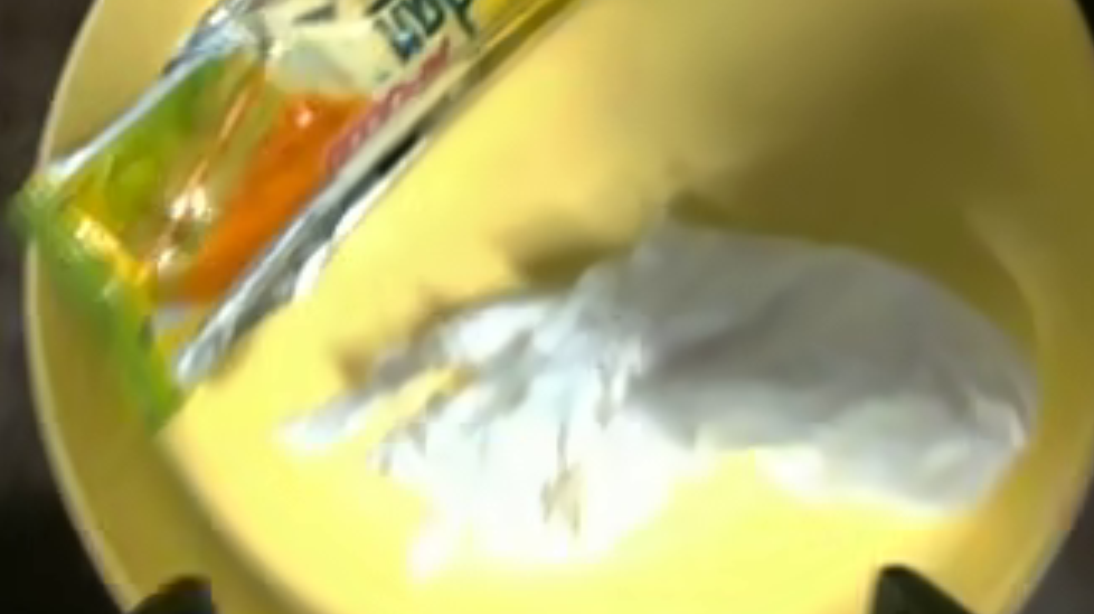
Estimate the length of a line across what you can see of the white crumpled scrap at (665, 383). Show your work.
Physical size ≈ 11.9 cm
Edges: (320, 427), (1016, 339)
Size in pixels = √((1016 − 320)² + (427 − 339)²) = 702 px
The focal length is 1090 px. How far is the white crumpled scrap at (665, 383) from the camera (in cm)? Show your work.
Distance = focal length × physical size ÷ size in pixels = 1090 × 11.9 ÷ 702 = 18.5 cm
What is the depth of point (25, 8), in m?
0.238
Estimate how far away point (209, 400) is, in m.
0.207
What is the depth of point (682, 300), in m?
0.181
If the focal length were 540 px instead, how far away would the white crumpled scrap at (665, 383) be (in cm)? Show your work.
Distance = focal length × physical size ÷ size in pixels = 540 × 11.9 ÷ 702 = 9.2 cm
